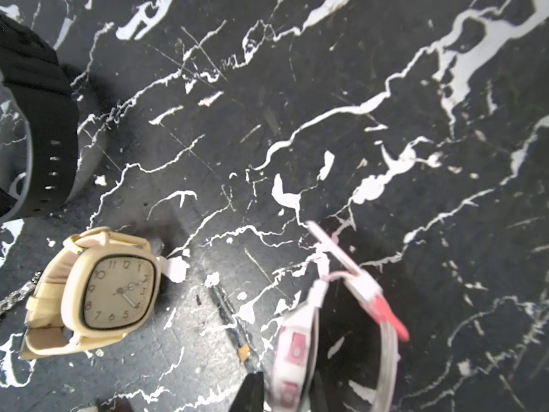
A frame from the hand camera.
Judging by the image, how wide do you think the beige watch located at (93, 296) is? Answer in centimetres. 6 centimetres
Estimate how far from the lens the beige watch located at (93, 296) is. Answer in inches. 4 inches
